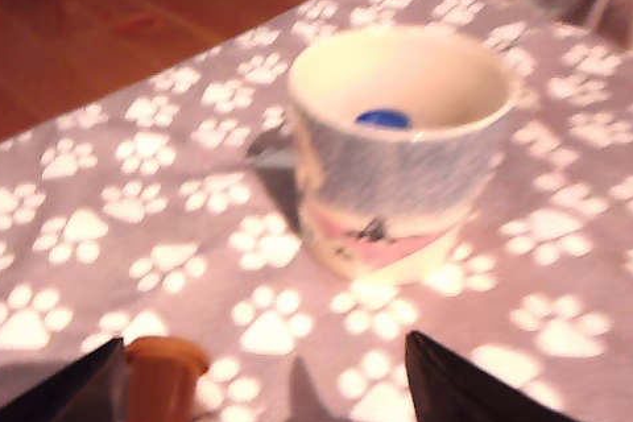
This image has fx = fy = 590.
Question: If the robot picked up the cup, which horizontal direction would it need to carry it to reach the brown-orange coffee capsule?
Answer: left

Question: Is the width of the cup small enough for fingers that open to 180 mm?
Answer: yep

Question: If the robot picked up the cup, which way would it have to carry it in the image to reach the brown-orange coffee capsule, down or up?
Answer: down

